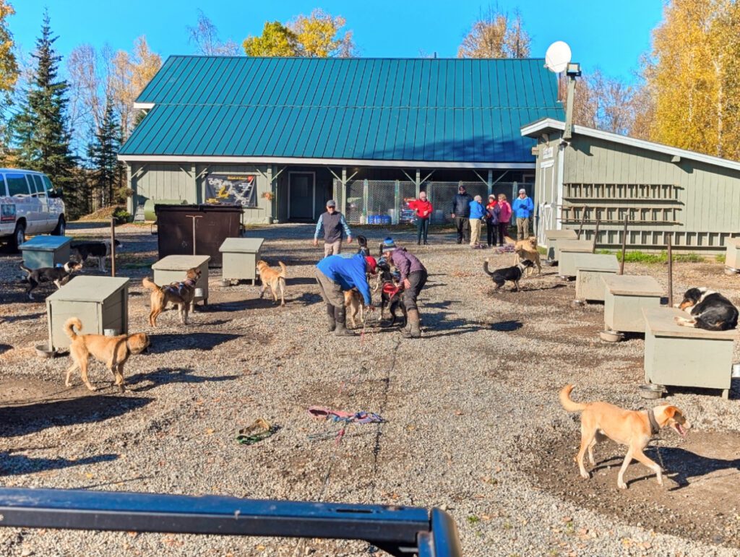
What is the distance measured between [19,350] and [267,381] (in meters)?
3.86

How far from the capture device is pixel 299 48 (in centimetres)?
6088

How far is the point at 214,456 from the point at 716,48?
114 ft

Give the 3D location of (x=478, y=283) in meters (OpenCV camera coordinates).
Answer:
(2.34, 0.11, 17.44)

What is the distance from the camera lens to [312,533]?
152 cm

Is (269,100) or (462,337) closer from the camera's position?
(462,337)

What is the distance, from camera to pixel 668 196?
874 inches

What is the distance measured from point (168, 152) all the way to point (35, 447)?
27.9 m

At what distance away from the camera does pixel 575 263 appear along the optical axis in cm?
1561

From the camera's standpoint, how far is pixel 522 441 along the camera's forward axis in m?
7.44

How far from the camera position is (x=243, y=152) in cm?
3362

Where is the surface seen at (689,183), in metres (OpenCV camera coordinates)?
(8.81, -2.63, 22.22)

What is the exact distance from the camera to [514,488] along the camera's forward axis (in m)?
6.27

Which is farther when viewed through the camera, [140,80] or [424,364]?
[140,80]

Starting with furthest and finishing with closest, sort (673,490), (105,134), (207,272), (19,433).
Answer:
(105,134) > (207,272) > (19,433) > (673,490)

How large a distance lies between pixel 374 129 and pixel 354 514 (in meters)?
34.6

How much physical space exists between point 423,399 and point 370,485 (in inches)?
102

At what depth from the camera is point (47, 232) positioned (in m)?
23.4

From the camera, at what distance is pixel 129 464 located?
6.65 meters

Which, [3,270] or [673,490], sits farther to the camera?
[3,270]

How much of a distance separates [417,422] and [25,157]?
4171 centimetres

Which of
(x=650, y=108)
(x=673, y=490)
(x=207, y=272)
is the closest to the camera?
(x=673, y=490)

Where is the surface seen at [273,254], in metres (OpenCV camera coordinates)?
(-2.68, -0.66, 22.39)
